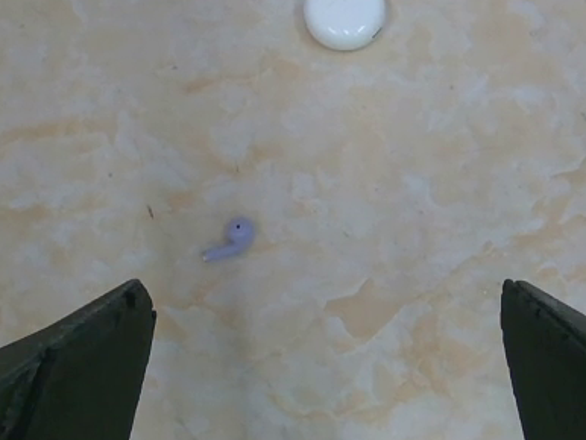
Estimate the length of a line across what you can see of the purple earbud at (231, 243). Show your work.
True span ≈ 2.7 cm
Endpoints: (219, 259), (250, 221)
Span in the image = √((250 - 219)² + (259 - 221)²) = 49 px
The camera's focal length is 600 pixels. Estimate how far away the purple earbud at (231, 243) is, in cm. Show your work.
Distance from the camera = focal length · true span / span in the image = 600 · 2.7 / 49 = 33.1 cm
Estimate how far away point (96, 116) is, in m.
0.360
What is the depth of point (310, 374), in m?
0.323
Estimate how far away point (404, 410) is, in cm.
31.7
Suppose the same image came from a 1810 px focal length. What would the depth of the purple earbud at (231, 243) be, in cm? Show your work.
Distance from the camera = focal length · true span / span in the image = 1810 · 2.7 / 49 = 99.7 cm
